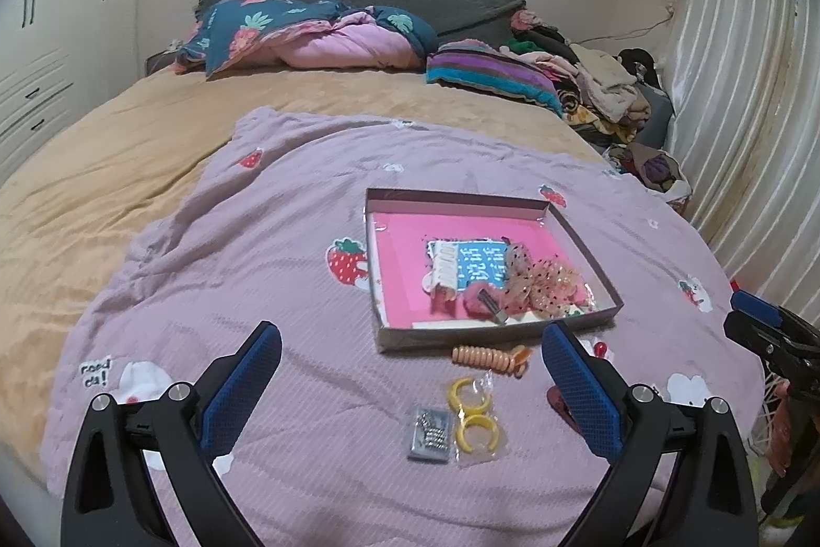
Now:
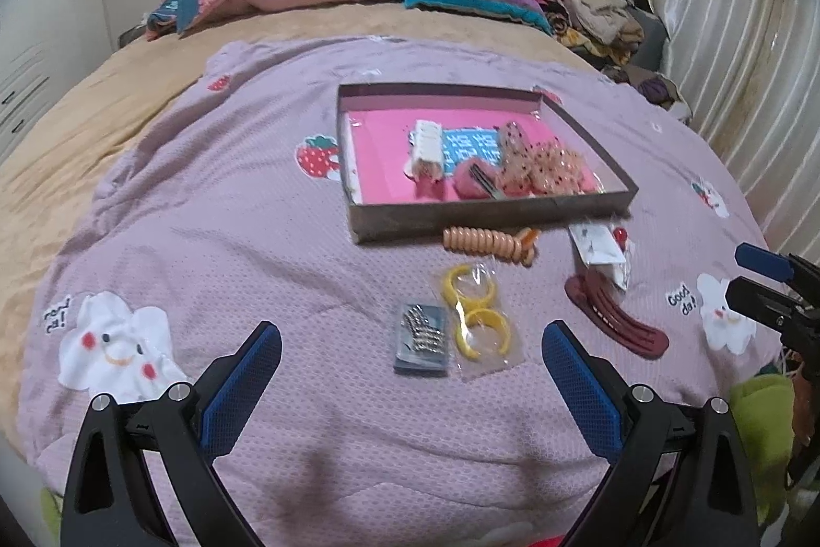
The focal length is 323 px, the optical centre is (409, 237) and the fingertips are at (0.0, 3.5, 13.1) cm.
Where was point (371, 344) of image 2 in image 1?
[390, 436]
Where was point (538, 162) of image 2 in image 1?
[537, 281]
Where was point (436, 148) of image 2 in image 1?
[453, 272]
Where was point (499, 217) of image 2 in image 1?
[499, 335]
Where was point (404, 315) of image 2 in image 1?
[418, 417]
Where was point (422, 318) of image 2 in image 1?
[432, 420]
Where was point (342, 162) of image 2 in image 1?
[368, 270]
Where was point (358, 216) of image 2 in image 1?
[384, 334]
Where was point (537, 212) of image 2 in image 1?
[531, 330]
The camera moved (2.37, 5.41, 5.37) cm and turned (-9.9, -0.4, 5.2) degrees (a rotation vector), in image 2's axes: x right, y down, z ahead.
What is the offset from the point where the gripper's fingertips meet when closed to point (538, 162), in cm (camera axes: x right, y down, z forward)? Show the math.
Match in image 1: (537, 281)
Lens distortion: too large to triangulate
Estimated depth ≈ 31.4 cm
Right of the camera ≈ 13.6 cm
Down from the camera ≈ -8.0 cm
From the fingertips = (right, down, depth) − fingertips = (13.6, -8.0, 31.4) − (0.0, 3.5, 13.1) = (13.6, -11.5, 18.3) cm
Between the fingers? no
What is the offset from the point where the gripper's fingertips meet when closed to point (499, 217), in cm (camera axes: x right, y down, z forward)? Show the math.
Match in image 1: (499, 335)
Lens distortion: too large to triangulate
Estimated depth ≈ 25.9 cm
Right of the camera ≈ 7.4 cm
Down from the camera ≈ -1.7 cm
From the fingertips = (right, down, depth) − fingertips = (7.4, -1.7, 25.9) − (0.0, 3.5, 13.1) = (7.4, -5.2, 12.8) cm
Between the fingers? no
